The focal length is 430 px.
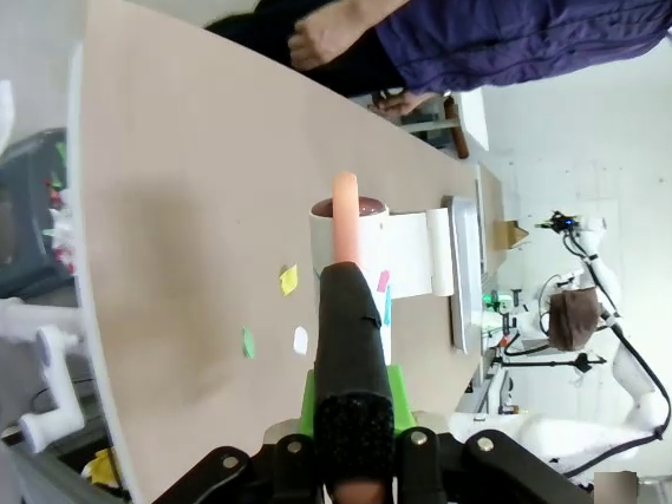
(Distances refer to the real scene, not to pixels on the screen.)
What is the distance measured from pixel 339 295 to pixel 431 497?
85mm

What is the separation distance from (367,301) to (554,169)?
4.189 meters

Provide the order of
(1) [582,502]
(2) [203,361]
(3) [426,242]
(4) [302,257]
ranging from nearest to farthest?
(1) [582,502]
(2) [203,361]
(4) [302,257]
(3) [426,242]

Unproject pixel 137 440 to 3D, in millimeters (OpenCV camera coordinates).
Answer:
(-119, 109, 216)

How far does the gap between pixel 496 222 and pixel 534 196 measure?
1.419m

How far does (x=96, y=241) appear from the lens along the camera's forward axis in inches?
8.19

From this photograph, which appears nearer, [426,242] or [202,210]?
[202,210]

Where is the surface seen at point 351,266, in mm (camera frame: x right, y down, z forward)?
(6, 6, 175)

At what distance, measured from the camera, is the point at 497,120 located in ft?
12.855

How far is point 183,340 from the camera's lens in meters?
0.259

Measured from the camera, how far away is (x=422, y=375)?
710 millimetres

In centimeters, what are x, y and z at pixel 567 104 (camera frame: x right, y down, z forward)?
(220.6, -147.3, 354.7)

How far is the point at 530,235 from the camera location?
146.76 inches

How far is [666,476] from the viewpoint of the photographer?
10.024 ft

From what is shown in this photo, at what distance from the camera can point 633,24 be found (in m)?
0.495

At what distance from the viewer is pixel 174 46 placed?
0.259 meters

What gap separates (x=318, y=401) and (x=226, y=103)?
0.267m

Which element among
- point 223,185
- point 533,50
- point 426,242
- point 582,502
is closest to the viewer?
point 582,502

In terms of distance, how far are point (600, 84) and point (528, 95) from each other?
29.60 inches

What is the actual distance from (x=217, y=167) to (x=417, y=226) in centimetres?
28.6

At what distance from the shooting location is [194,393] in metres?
0.261

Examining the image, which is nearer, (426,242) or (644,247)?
(426,242)
